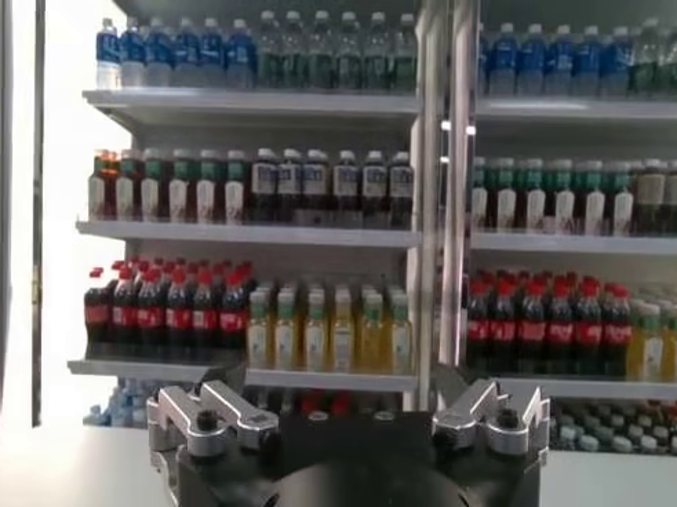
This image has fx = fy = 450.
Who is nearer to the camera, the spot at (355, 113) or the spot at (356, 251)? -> spot at (355, 113)
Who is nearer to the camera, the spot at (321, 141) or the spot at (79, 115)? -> spot at (321, 141)
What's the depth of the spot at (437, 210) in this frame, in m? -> 1.1
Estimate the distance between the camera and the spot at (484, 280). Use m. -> 1.2
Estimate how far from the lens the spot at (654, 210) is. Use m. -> 1.2
